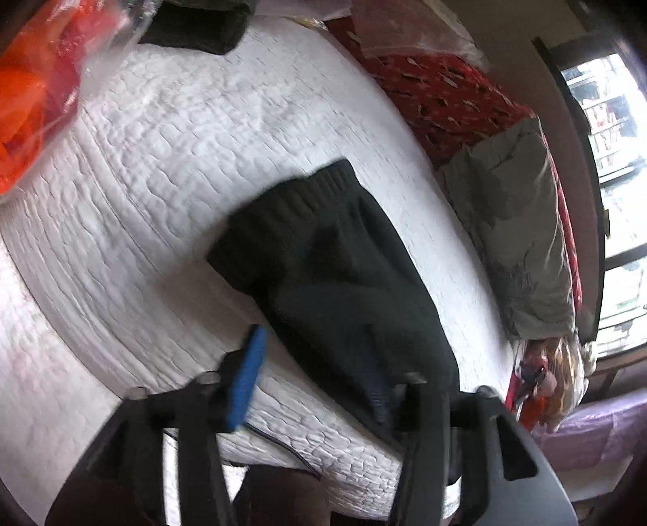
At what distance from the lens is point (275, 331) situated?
0.187m

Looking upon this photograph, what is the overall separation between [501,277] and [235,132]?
64.1 cm

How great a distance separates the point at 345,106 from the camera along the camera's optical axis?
12.17 inches

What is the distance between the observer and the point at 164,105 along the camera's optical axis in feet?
0.529

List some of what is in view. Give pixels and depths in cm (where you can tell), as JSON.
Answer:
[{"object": "grey patterned pillow", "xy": [517, 226], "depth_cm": 39.1}, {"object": "dark folded garment", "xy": [198, 28]}, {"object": "window", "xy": [607, 161]}, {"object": "white quilted mattress", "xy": [161, 170], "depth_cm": 15.7}]

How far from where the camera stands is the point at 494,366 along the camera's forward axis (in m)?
0.473

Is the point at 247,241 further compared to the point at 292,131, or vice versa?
the point at 292,131

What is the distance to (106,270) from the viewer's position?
125 mm

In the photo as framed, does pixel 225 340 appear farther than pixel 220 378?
Yes

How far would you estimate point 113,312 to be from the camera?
12.3 cm

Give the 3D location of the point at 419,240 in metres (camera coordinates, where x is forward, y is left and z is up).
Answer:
(0.330, -0.148, 0.034)

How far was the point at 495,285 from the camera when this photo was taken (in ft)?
1.716

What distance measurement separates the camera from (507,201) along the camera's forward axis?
37.6 centimetres

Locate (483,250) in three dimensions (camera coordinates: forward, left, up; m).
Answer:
(0.493, -0.400, 0.034)

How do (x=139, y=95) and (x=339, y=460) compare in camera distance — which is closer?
(x=139, y=95)

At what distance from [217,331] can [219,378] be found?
0.318 ft

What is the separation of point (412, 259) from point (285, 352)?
20.9cm

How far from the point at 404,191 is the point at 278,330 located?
270 millimetres
